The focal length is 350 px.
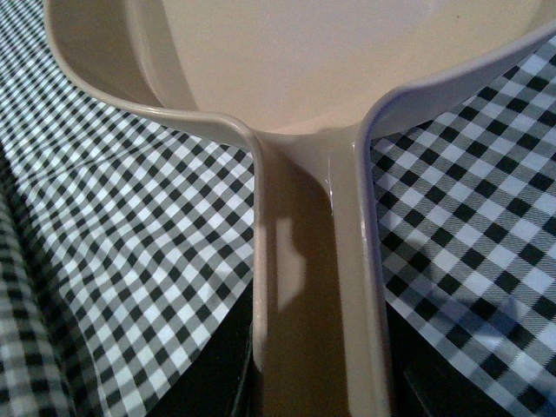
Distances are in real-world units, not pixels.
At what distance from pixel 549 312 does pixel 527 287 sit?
0.046 ft

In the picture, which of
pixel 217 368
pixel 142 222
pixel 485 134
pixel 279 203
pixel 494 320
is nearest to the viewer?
pixel 217 368

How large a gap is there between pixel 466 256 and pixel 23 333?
0.951 feet

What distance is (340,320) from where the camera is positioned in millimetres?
82

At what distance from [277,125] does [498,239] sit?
0.140 metres

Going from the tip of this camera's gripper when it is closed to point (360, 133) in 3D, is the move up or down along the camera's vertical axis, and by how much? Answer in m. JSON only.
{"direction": "up", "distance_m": 0.041}

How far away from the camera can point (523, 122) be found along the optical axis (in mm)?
217

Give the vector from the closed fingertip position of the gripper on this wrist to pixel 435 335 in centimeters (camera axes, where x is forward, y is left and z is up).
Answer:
(8.4, -7.6, -4.5)

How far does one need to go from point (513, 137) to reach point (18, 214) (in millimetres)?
443

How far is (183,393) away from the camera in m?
0.060

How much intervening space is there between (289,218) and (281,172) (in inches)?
0.51

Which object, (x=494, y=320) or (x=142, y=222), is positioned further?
(x=142, y=222)

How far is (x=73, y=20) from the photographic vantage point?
161 mm

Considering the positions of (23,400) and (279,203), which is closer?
(279,203)

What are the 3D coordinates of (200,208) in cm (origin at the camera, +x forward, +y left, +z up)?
(27.7, 6.2, 0.4)

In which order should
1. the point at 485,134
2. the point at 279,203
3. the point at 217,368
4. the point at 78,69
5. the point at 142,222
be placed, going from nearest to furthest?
the point at 217,368 → the point at 279,203 → the point at 78,69 → the point at 485,134 → the point at 142,222

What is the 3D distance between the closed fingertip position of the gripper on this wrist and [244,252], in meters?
0.148

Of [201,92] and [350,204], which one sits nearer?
[350,204]

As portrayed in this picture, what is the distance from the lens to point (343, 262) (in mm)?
84

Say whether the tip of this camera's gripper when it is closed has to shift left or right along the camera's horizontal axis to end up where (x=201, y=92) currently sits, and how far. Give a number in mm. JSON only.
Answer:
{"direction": "left", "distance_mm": 49}

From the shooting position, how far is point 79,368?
0.254m

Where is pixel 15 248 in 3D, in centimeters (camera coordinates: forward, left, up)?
(29.7, 22.7, -3.0)

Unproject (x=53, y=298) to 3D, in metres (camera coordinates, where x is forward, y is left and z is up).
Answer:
(0.292, 0.191, -0.072)

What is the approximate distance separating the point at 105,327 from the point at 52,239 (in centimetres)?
11.8

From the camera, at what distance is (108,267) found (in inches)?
11.15

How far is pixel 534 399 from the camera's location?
160 mm

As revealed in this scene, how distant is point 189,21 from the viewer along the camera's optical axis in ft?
0.639
